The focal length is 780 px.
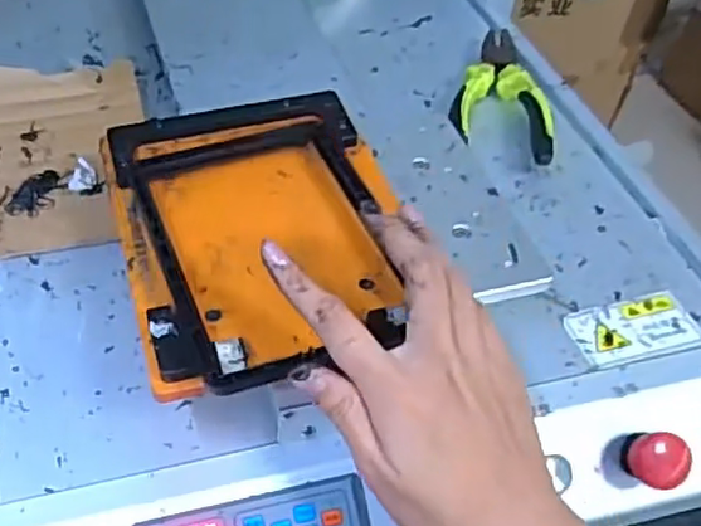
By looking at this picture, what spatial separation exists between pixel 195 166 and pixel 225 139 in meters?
0.03

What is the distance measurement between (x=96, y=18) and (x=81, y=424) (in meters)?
0.40

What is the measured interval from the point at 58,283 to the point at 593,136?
1.239 feet

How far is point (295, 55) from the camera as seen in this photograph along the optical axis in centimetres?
57.9

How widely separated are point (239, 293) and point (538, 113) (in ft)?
0.90

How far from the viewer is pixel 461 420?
1.066 ft

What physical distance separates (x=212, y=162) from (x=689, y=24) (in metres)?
1.96

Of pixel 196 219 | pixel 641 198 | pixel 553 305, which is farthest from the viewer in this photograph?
pixel 641 198

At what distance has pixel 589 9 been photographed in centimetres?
167.9

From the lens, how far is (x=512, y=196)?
0.54 m

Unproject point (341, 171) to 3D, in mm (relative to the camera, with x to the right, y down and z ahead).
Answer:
(-7, -49, 442)

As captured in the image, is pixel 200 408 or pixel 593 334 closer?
pixel 200 408

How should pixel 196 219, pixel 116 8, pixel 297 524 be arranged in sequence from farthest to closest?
1. pixel 116 8
2. pixel 196 219
3. pixel 297 524

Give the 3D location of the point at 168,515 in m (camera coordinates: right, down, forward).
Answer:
(-0.089, 0.123, 0.362)

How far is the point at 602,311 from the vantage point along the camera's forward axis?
1.543ft

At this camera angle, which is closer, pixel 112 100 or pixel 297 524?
pixel 297 524

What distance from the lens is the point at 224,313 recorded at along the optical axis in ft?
1.26

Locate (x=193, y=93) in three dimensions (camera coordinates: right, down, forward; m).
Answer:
(-0.111, -0.116, 0.545)

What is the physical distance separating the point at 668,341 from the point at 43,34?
512mm

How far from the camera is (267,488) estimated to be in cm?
37.5

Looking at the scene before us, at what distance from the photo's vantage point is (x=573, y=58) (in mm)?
1763

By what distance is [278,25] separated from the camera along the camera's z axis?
60.7 centimetres

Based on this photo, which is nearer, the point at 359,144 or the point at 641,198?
the point at 359,144
